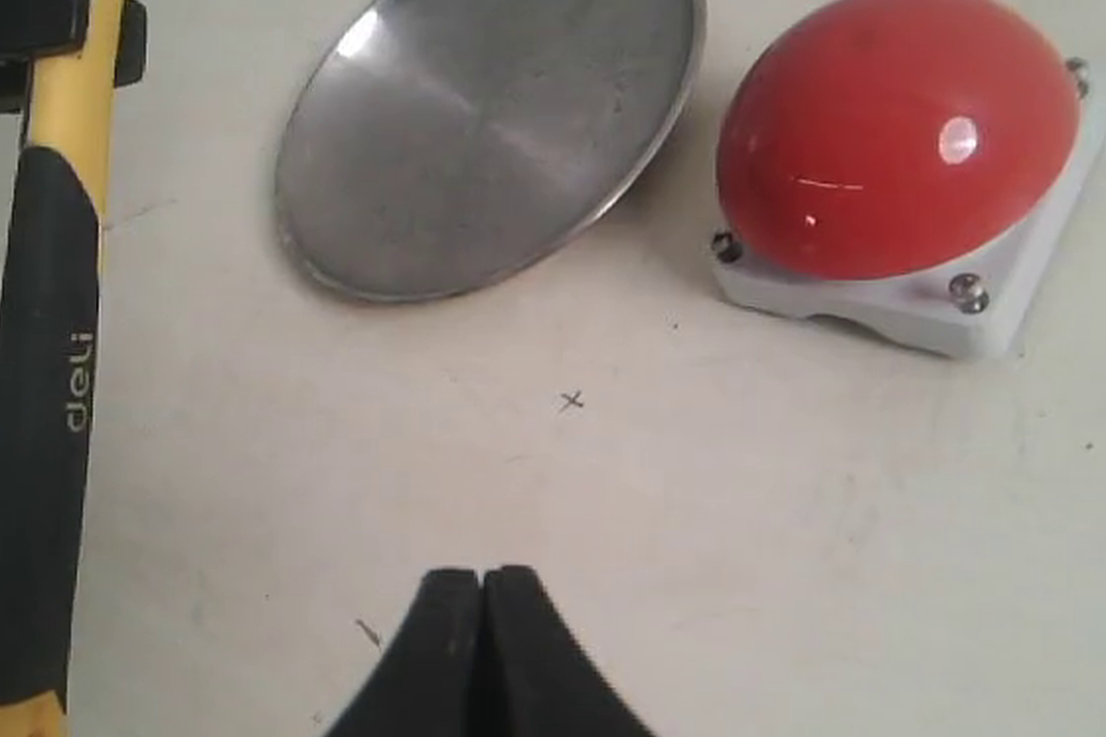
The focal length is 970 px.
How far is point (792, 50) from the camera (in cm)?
26.7
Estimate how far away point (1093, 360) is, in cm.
25.8
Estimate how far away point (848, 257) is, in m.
0.260
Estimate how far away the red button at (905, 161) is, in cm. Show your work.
Physical size ~ 9.7 cm
Endpoints: (725, 116), (1074, 203)
Apparent size = sqrt((1074 - 725)**2 + (203 - 116)**2) = 360 px
Distance from the camera = focal length * physical size / apparent size = 970 * 9.7 / 360 = 26.1 cm
